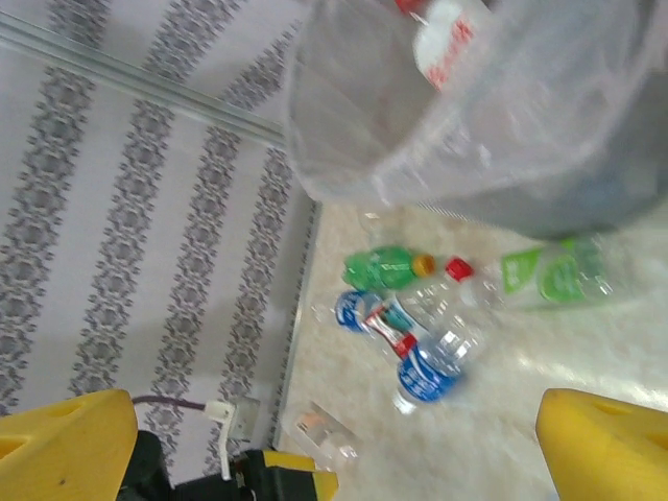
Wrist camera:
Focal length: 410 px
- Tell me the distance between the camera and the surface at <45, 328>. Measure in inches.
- 26.5 inches
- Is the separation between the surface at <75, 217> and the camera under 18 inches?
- nope
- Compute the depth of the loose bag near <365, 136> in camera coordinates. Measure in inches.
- 15.9 inches
